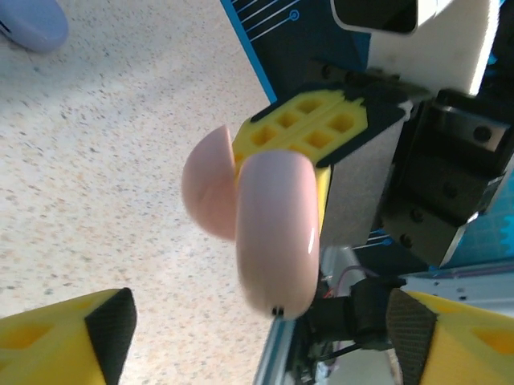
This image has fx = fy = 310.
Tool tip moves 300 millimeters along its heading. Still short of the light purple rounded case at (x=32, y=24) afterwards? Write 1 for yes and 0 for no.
0

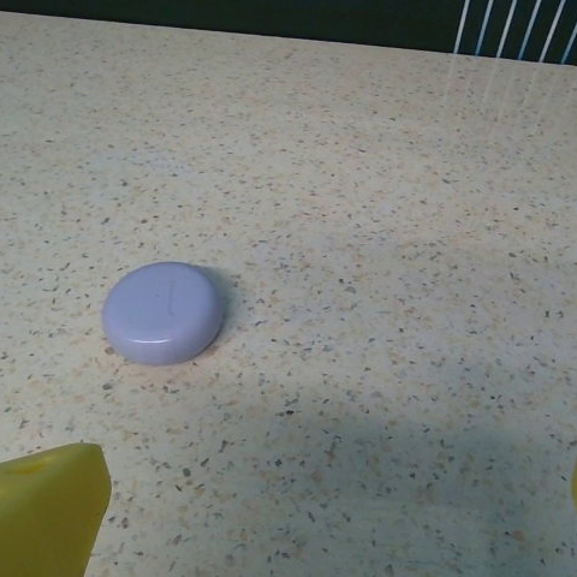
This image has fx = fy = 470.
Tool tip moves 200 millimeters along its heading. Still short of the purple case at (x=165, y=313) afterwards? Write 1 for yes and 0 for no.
0

